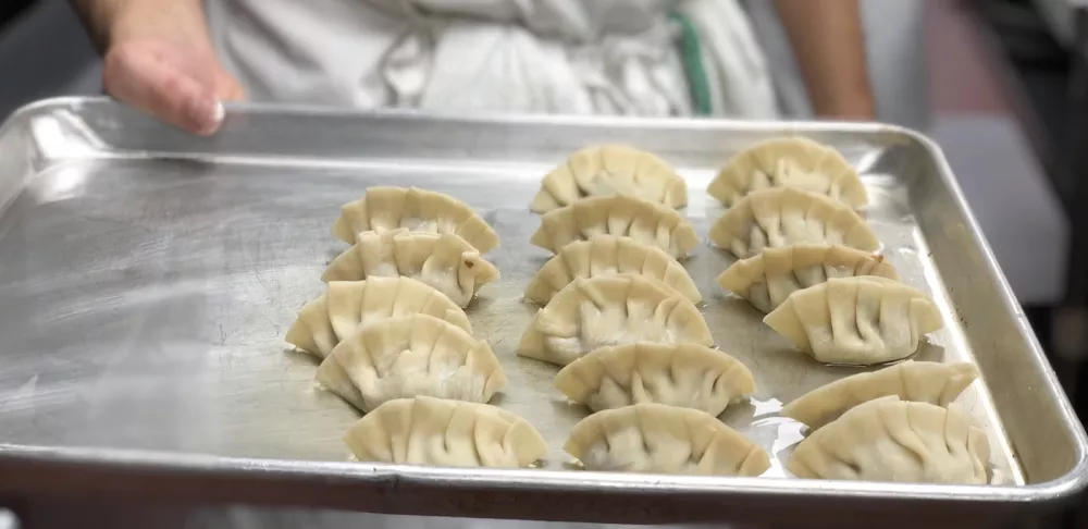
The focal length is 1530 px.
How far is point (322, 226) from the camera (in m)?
0.855
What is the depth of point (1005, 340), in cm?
73.6
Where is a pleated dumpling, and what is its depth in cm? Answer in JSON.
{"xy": [444, 435], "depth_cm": 67.3}
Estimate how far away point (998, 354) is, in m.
0.737
